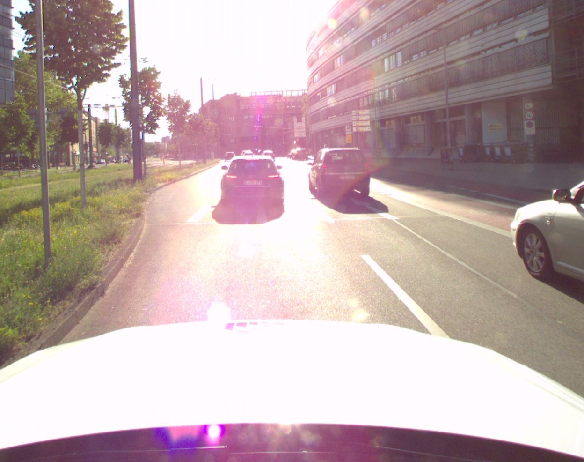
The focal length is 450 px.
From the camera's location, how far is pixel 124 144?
2565 inches

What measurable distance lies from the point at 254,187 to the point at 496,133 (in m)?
28.2

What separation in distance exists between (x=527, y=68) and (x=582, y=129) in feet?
27.6

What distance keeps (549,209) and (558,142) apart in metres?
33.2

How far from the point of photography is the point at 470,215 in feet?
35.4

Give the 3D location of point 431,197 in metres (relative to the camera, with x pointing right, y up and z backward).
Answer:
(4.35, 1.14, -14.84)

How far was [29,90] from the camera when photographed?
69697 mm

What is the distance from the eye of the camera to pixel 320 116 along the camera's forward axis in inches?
2823

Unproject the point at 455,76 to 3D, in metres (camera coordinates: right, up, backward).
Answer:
(12.59, 11.85, -34.92)

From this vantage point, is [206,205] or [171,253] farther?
[206,205]

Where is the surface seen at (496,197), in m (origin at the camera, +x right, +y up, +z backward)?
(6.05, 1.06, -14.21)

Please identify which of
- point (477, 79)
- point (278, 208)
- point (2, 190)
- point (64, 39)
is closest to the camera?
point (64, 39)

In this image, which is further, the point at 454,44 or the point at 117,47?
the point at 454,44

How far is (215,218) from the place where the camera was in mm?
10654

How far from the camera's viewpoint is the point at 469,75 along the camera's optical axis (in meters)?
33.3

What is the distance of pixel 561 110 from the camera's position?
33374 millimetres

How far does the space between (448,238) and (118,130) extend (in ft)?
209

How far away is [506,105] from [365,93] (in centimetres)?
1999

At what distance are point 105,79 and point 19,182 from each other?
23.4m

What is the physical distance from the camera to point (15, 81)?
67.6 meters

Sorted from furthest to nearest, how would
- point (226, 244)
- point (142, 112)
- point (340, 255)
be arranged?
point (142, 112)
point (226, 244)
point (340, 255)

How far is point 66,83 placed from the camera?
1046 cm

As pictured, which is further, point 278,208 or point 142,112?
point 142,112
